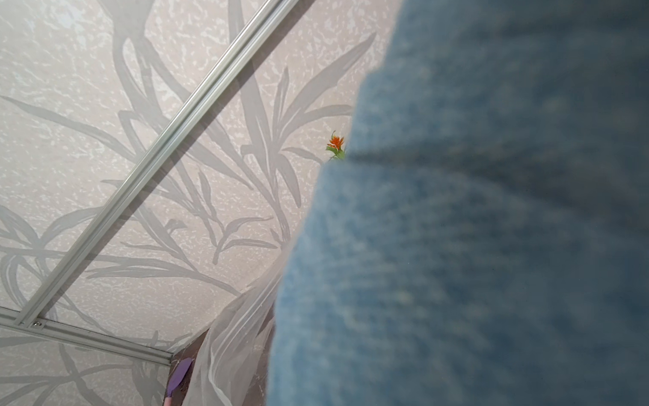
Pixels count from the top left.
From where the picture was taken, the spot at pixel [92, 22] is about 0.430 metres away.
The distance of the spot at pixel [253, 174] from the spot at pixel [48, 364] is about 0.741 metres.
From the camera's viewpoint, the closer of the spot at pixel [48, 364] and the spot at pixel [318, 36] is the spot at pixel [318, 36].
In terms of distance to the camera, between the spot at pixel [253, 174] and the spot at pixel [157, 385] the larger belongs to the spot at pixel [157, 385].
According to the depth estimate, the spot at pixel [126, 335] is 0.870 metres from the camera.
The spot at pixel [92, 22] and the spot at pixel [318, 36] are 0.326 metres apart.
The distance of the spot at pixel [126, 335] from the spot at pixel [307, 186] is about 0.736 metres.
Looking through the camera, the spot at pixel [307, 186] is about 0.653 metres away.
